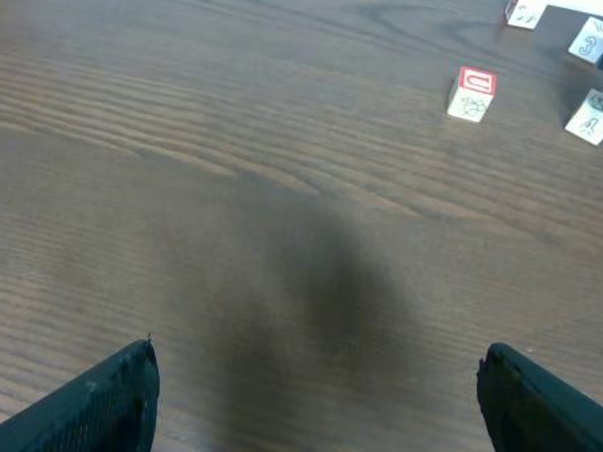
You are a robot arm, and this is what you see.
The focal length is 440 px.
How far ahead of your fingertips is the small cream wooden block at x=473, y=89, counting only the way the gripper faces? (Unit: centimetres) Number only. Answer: 29.2
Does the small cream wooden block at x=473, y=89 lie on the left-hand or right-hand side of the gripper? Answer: right
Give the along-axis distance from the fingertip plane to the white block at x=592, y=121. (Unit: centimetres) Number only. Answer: 29.2
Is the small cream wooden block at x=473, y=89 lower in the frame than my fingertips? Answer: no
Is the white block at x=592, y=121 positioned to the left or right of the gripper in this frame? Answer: right
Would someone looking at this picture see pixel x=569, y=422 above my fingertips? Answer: no
